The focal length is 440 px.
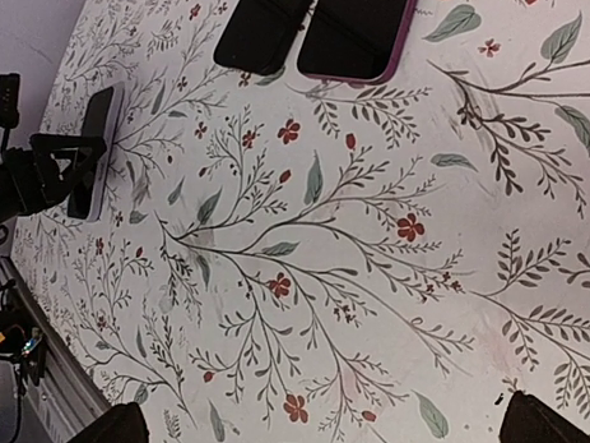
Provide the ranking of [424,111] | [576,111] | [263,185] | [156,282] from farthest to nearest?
1. [156,282]
2. [263,185]
3. [424,111]
4. [576,111]

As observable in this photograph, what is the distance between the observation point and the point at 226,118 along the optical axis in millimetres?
314

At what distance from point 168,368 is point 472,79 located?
288mm

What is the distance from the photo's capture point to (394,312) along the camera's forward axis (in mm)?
209

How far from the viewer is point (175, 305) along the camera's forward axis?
31.8cm

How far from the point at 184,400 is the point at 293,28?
10.93 inches

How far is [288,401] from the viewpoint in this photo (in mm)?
241

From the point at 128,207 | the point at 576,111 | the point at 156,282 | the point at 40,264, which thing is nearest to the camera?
the point at 576,111

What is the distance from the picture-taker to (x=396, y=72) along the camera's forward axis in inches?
8.97

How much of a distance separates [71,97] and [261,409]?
510 millimetres

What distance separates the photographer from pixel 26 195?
346mm

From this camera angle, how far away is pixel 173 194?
0.339 metres

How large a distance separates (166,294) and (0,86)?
0.267 metres

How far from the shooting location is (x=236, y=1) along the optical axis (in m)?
0.334

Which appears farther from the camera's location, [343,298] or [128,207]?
[128,207]

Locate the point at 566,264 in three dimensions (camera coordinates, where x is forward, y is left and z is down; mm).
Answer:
(161, -116, 19)

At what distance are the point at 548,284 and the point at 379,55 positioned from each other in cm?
14.9

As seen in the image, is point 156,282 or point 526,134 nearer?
point 526,134

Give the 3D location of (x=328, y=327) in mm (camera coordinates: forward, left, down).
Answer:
(232, -18, 58)

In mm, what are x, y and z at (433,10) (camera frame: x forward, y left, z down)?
(218, -78, -119)

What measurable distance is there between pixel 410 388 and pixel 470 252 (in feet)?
0.238

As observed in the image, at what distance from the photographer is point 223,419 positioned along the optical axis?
10.69 inches

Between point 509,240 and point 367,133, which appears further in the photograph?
point 367,133
